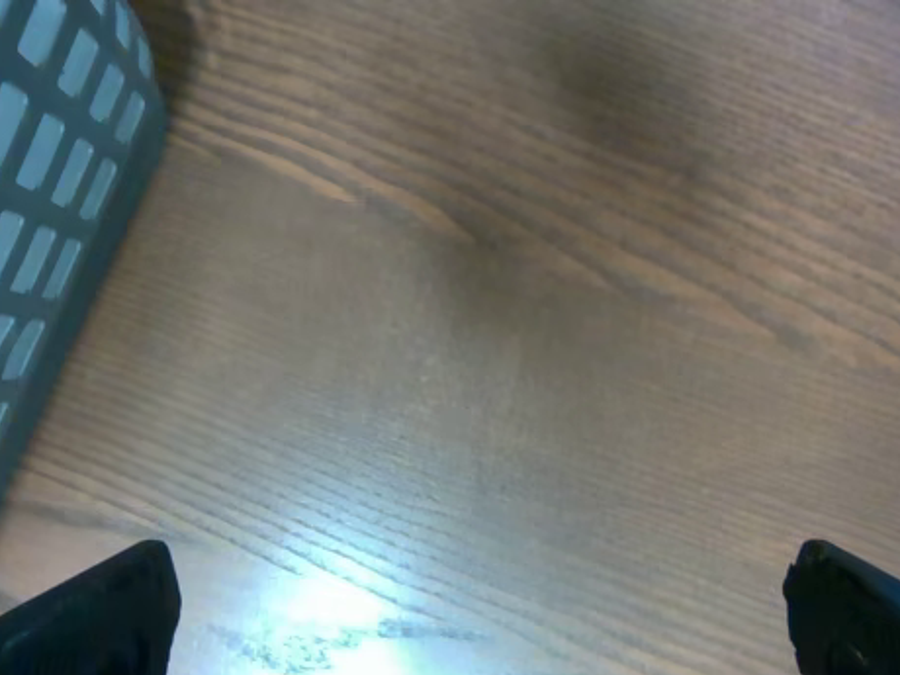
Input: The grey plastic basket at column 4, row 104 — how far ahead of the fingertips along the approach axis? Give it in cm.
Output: 13.7 centimeters.
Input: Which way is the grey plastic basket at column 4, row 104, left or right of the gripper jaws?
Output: Left.
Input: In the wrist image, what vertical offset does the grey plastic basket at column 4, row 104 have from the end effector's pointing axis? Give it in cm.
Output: Up: 5.6 centimeters.
